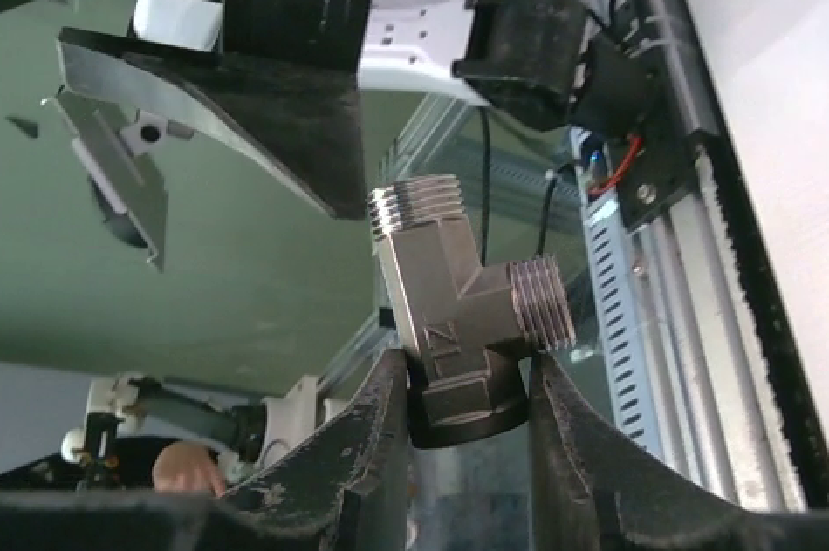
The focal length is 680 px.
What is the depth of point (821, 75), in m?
0.39
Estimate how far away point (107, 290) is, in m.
1.65
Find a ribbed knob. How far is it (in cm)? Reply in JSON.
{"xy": [540, 300], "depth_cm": 13.5}
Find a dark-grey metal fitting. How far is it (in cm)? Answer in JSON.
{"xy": [470, 318], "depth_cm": 13.5}
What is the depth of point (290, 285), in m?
1.74
